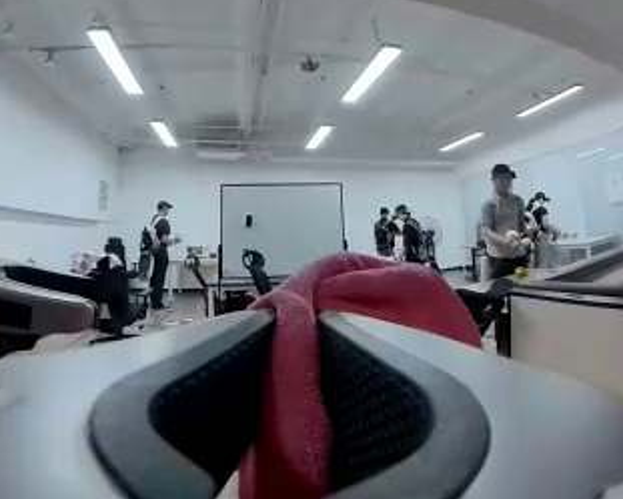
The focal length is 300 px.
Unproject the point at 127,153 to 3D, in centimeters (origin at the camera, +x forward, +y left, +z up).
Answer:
(546.1, 385.6, 183.7)

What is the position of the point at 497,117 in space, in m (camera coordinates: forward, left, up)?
(5.319, -3.937, 2.555)

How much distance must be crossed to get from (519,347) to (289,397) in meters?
1.124

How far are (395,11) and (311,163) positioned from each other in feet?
11.535

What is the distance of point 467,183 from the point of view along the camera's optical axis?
6157 mm

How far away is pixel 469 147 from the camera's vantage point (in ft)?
19.941

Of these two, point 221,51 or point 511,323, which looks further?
point 221,51

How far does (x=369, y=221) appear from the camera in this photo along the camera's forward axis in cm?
602.5

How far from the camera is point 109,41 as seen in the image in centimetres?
192.0

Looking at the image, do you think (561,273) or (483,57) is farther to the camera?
(483,57)

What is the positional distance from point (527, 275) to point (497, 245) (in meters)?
0.943

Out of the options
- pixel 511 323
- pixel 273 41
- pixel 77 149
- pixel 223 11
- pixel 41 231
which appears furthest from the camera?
pixel 77 149

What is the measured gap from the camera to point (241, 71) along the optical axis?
358.0cm

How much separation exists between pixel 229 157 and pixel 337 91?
259.3cm

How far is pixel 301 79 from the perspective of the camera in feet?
13.570

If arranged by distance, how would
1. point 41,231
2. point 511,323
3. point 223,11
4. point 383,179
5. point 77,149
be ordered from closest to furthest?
point 511,323
point 223,11
point 41,231
point 77,149
point 383,179

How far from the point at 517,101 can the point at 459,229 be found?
2.915 metres

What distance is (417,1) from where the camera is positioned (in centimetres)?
94.9

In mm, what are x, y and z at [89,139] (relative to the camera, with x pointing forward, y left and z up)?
(4419, 4016, 1775)

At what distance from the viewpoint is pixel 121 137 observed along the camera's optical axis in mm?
5149

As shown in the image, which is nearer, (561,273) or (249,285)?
(561,273)

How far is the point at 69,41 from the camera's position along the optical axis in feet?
7.892

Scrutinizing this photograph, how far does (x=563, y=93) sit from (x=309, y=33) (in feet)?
12.139
